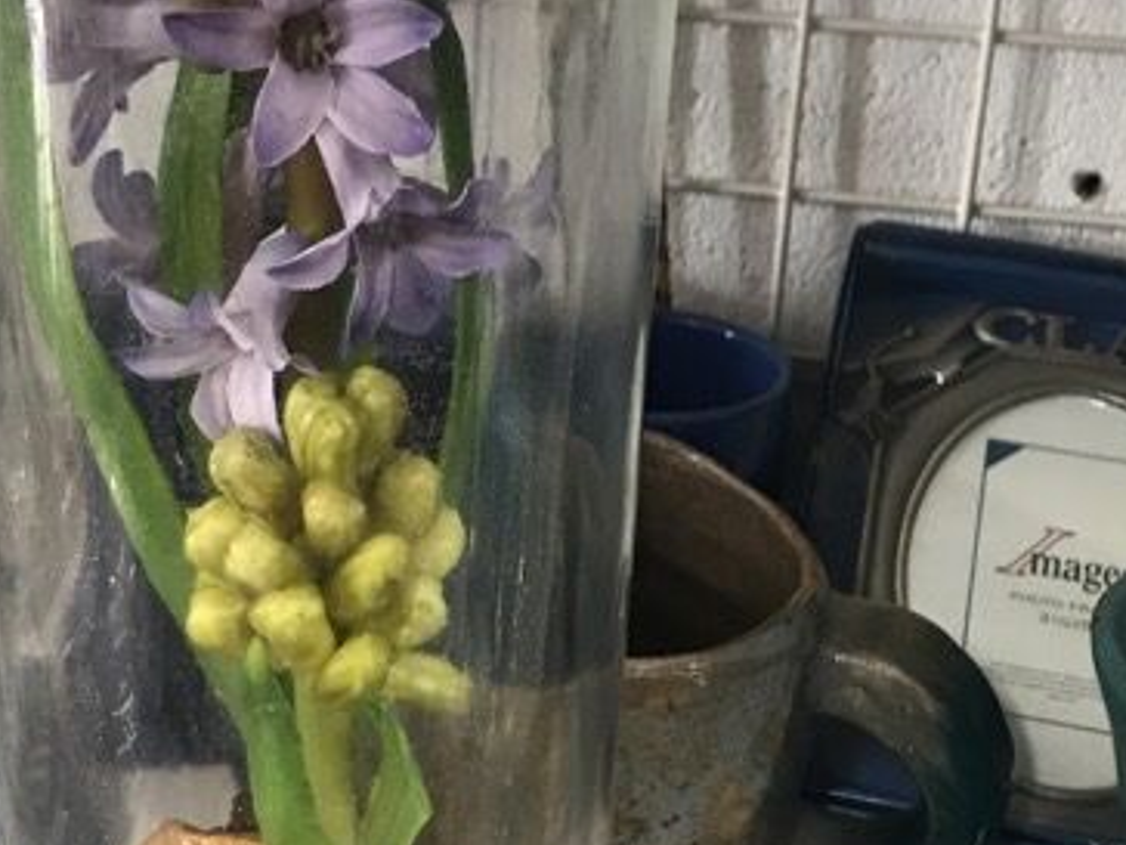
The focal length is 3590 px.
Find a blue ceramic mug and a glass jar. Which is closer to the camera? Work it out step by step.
Blue ceramic mug: at (716, 391), depth ~ 72.2 cm
Glass jar: at (310, 326), depth ~ 49.7 cm
Compare the depths: 49.7 < 72.2
Closer to the camera: glass jar
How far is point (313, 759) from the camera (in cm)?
51.4
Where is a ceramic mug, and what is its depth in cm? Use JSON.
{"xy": [762, 707], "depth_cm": 60.1}
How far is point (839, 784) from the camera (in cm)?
68.7
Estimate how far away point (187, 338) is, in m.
0.50
